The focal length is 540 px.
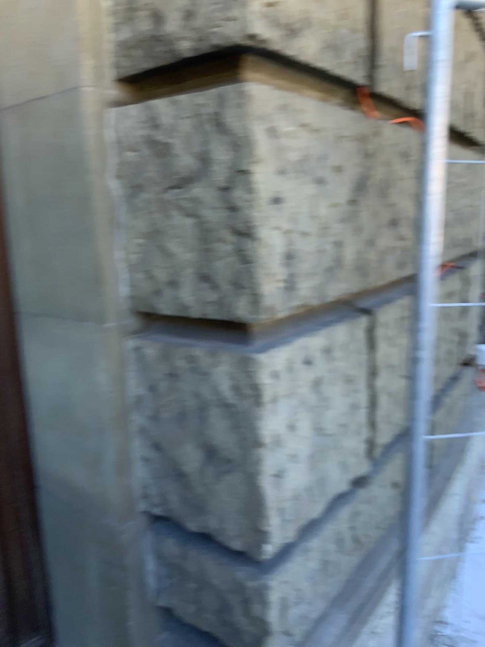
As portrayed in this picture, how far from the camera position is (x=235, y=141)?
1003 millimetres

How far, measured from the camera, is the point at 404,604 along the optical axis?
1.43m

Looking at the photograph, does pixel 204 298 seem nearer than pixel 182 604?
Yes

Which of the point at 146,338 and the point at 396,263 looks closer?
the point at 146,338

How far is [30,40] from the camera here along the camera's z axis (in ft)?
4.04

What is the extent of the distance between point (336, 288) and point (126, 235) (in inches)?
19.8

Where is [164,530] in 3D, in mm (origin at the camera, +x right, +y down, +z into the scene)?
(-202, 533, 1387)

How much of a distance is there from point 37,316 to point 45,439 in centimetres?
36

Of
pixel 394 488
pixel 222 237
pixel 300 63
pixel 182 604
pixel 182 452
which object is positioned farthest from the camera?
pixel 394 488

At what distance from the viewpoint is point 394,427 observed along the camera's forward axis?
1722 mm

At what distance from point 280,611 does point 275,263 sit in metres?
0.76

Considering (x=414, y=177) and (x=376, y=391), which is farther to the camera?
(x=414, y=177)

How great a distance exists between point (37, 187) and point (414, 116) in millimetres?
1134

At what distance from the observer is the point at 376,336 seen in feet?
5.00

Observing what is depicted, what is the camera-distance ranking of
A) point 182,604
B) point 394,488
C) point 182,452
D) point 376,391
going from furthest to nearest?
point 394,488 > point 376,391 > point 182,604 > point 182,452

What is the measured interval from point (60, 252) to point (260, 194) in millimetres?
551

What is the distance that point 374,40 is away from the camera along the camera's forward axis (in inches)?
54.6

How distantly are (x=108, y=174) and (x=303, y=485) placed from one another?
0.83 meters

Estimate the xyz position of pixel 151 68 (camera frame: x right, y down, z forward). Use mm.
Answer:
(-194, -533, 1146)

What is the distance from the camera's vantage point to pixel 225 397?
1.14m

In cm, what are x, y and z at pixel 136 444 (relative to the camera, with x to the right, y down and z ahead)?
(-26, 30, 133)

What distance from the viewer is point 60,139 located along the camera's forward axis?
1.22 metres

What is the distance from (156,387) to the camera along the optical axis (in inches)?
49.9
